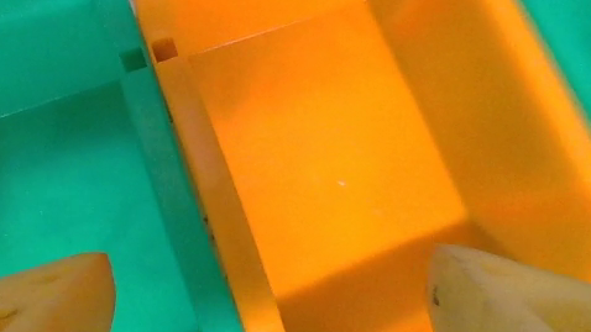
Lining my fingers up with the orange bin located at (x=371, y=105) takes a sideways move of 5 cm right.
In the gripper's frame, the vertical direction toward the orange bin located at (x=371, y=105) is down.
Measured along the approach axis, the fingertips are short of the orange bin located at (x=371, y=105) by 13 cm.
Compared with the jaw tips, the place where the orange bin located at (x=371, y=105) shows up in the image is higher.
